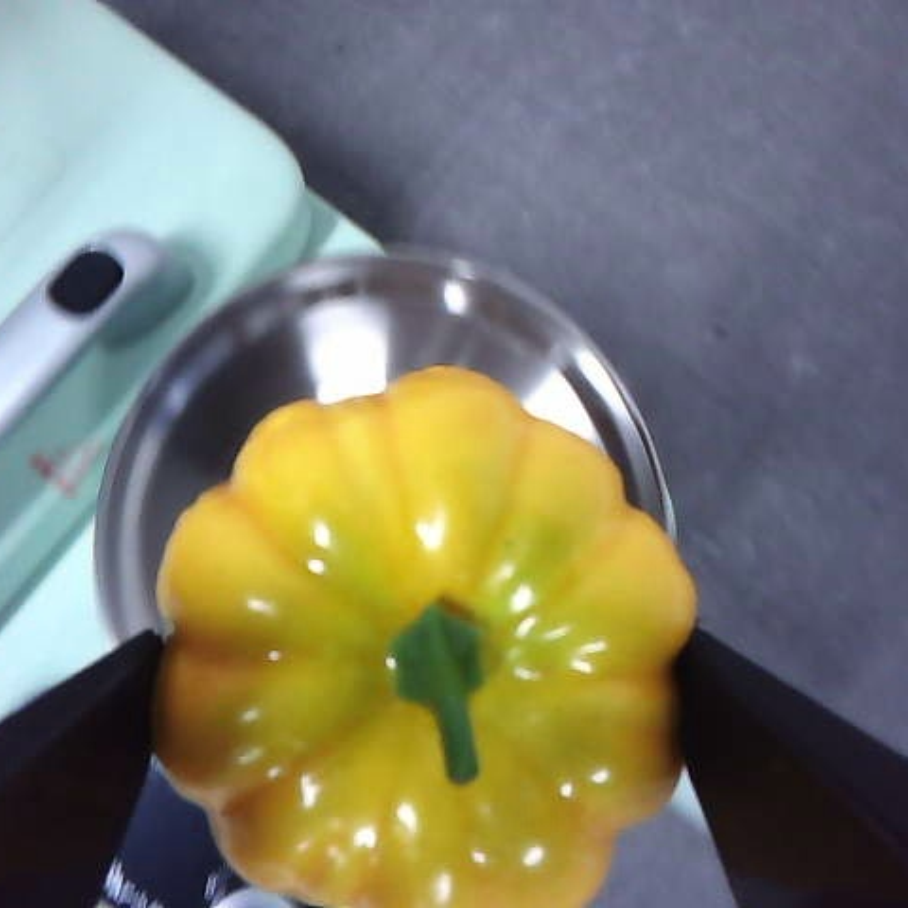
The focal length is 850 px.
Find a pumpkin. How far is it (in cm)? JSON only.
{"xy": [426, 632], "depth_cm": 9.5}
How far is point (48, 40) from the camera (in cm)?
30.0
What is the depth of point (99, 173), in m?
0.293
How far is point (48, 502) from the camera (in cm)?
27.9
